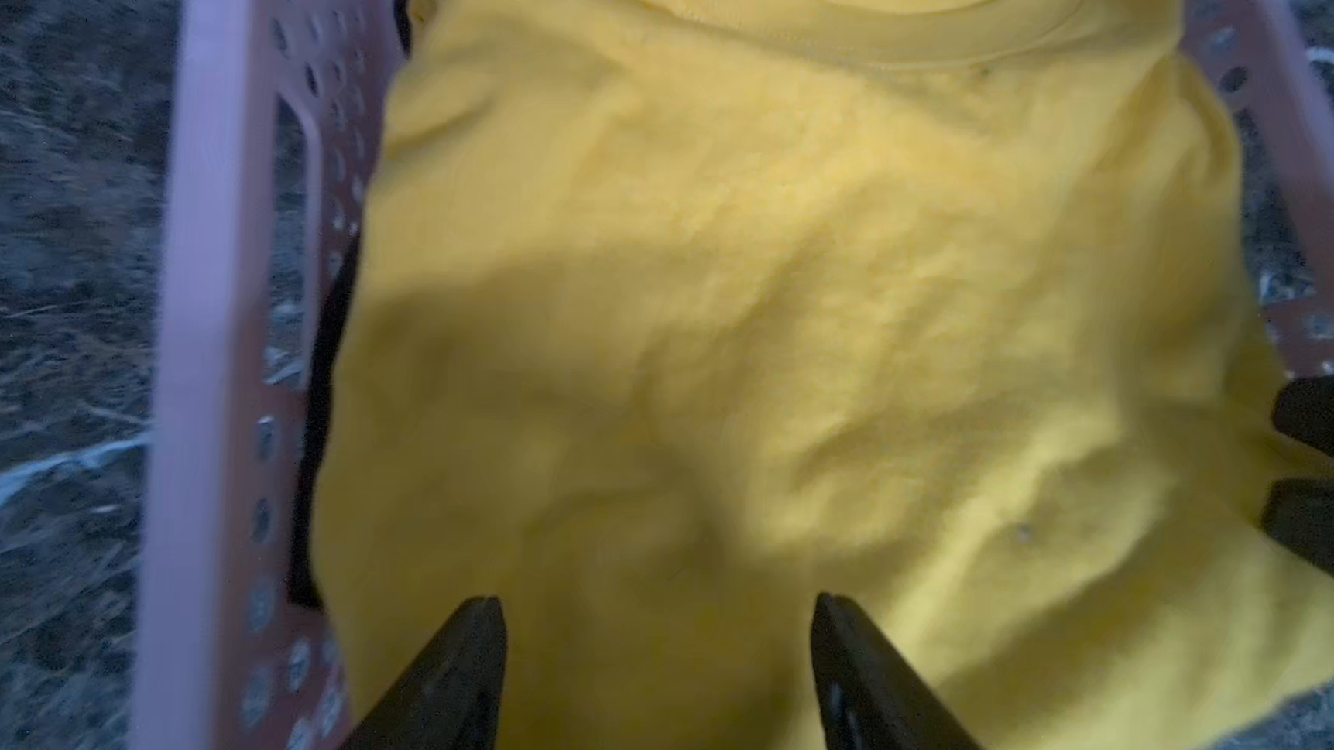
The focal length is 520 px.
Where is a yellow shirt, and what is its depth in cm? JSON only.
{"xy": [801, 313], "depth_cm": 12.3}
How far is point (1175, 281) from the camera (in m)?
0.143
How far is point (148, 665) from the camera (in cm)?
8.5
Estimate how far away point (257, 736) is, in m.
0.098
